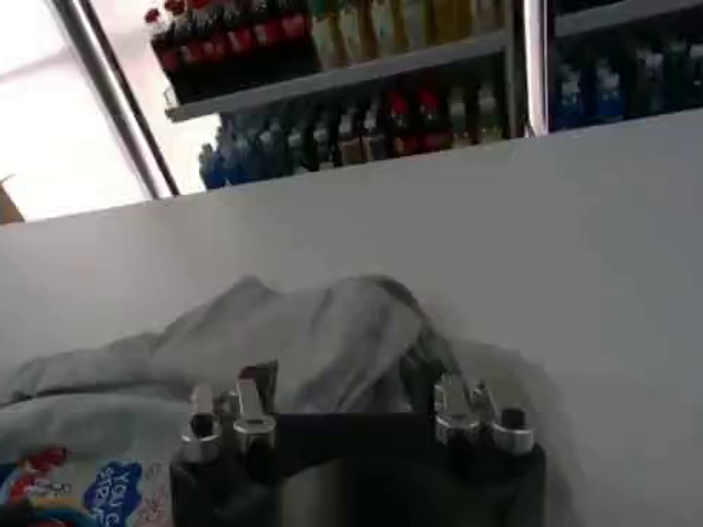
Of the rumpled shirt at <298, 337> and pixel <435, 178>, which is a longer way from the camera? Pixel <435, 178>.
